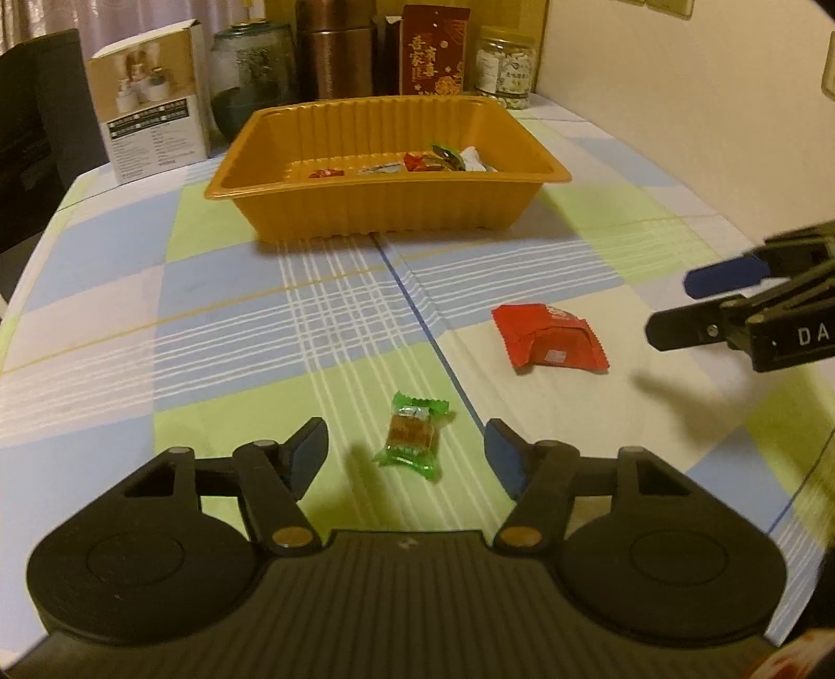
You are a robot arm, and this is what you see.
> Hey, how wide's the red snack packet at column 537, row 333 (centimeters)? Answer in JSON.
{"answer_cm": 3.5}
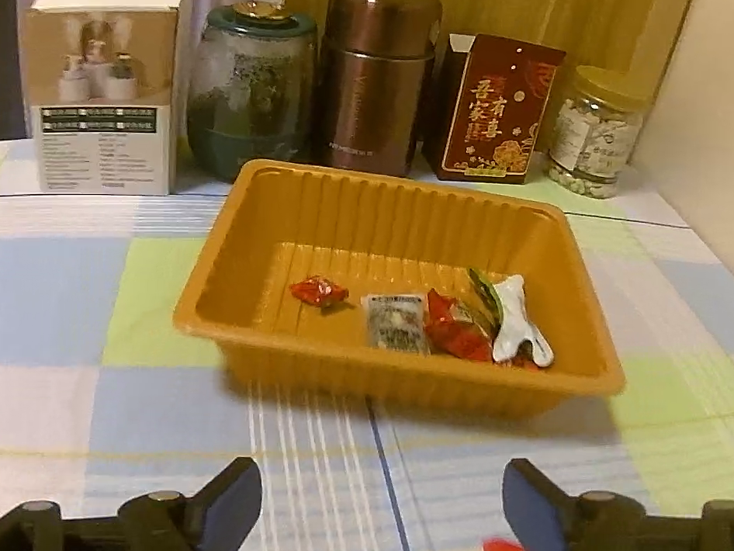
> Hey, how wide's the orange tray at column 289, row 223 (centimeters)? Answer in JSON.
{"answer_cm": 27.5}
